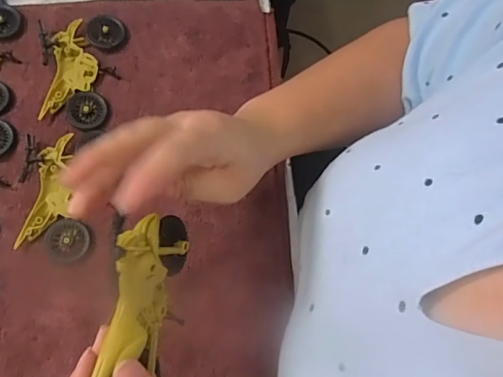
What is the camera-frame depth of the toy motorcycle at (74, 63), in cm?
42.7
